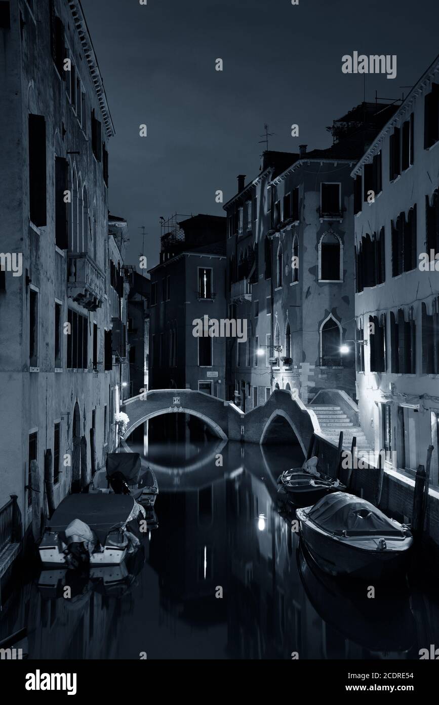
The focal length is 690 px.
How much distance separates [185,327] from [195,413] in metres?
5.64

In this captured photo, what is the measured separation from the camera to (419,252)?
15117mm

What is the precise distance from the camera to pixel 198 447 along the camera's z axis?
30469mm

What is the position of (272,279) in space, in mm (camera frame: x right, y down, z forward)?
(2258, -3086, 29516)

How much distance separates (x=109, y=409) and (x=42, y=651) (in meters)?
14.8

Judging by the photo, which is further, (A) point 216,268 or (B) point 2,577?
(A) point 216,268

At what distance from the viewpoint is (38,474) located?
36.5ft

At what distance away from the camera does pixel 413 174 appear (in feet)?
51.2

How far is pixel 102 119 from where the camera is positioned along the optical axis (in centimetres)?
2103

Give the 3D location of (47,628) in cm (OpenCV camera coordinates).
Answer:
(-238, 381, 962)

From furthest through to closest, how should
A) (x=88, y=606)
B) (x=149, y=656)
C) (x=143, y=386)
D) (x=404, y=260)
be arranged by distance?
1. (x=143, y=386)
2. (x=404, y=260)
3. (x=88, y=606)
4. (x=149, y=656)

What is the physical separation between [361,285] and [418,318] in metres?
5.04

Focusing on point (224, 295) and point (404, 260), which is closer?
point (404, 260)

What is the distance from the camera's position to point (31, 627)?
9477 mm

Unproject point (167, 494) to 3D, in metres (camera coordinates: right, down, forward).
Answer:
(-1.55, 4.21, 20.61)

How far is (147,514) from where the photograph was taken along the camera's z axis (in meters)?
17.1

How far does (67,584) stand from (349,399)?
1386 cm

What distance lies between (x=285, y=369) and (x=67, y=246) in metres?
15.2

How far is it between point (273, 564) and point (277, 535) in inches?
95.7

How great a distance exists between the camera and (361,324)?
20.6 metres

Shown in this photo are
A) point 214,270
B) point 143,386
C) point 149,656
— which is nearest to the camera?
point 149,656

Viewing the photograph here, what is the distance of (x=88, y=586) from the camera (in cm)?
1128

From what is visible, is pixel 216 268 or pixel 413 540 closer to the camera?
pixel 413 540
